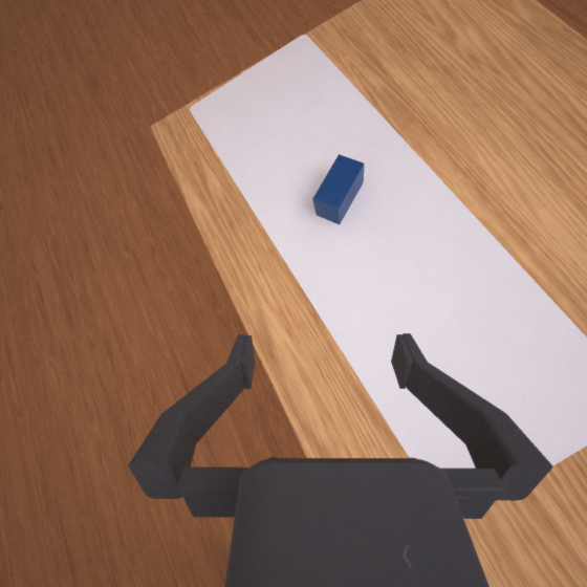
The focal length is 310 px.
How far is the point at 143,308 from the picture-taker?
3.728ft

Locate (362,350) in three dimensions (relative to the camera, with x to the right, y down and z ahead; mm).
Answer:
(77, 64, 352)

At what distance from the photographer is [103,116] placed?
1422 millimetres

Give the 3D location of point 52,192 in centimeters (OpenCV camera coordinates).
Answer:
(-104.4, -43.9, 136.0)

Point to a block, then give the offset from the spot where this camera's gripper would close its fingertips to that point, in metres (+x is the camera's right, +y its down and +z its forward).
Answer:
[339, 189], offset (0.039, -0.145, 0.220)

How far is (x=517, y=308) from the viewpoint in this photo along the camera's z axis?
0.334m

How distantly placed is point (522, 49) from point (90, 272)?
1376 mm

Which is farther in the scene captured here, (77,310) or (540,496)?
(77,310)

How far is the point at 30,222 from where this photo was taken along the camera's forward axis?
4.393 feet

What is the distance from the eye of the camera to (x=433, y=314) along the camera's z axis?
0.348 metres

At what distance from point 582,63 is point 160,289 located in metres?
1.163

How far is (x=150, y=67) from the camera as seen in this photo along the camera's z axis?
1.448 meters

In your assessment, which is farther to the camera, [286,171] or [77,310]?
[77,310]

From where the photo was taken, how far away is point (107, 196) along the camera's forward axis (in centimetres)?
129.9

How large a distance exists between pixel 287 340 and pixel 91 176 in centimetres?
141.1

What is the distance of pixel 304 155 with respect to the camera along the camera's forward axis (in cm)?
43.0

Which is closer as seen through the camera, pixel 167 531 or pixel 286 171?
pixel 286 171

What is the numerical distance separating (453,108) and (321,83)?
0.186 meters
